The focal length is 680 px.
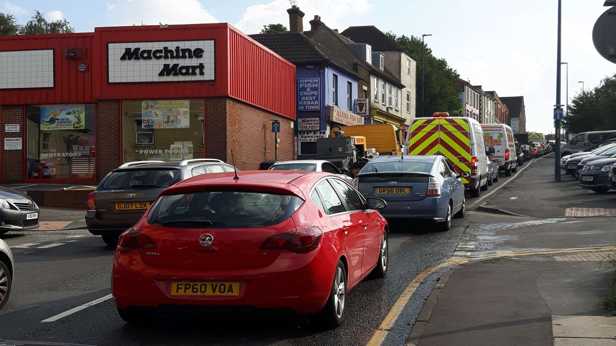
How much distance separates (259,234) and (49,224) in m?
13.0

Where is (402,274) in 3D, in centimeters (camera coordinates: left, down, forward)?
(-119, 127, 857)

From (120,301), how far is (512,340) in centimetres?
314

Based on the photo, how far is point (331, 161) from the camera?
24.8 m

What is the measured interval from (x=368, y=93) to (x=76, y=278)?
132 ft

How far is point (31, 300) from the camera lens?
24.2 feet

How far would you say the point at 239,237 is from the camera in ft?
17.7

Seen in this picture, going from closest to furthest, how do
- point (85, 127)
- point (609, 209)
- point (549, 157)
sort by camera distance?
point (609, 209) < point (85, 127) < point (549, 157)

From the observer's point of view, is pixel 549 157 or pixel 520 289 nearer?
pixel 520 289

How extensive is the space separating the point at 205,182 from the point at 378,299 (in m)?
2.28

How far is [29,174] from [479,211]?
57.5 feet

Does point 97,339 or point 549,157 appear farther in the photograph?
point 549,157

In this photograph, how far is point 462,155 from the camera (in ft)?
65.1

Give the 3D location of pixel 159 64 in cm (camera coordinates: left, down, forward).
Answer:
(546, -401, 2516)

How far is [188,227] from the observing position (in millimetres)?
5555

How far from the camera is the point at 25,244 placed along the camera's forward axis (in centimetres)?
1301

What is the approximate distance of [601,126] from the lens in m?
64.5

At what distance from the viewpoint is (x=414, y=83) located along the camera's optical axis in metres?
62.1

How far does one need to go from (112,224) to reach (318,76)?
2760cm

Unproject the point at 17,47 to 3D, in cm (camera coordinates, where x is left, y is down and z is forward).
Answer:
(1116, -484, 2625)

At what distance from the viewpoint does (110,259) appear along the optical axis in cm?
1061

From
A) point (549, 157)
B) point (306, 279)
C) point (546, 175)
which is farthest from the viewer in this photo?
point (549, 157)

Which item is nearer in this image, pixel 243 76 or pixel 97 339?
pixel 97 339
